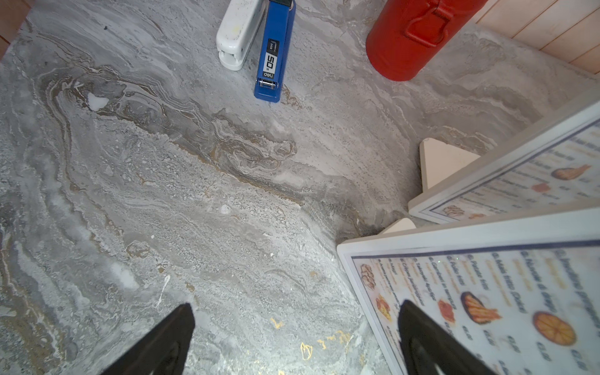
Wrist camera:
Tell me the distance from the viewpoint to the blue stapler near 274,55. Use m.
0.231 metres
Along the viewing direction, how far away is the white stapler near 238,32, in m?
0.230 metres
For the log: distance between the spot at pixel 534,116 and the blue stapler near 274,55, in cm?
42.0 centimetres
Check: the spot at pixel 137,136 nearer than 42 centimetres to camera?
Yes
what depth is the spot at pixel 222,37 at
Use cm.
22.7 centimetres
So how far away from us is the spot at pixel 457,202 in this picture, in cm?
22.7 centimetres
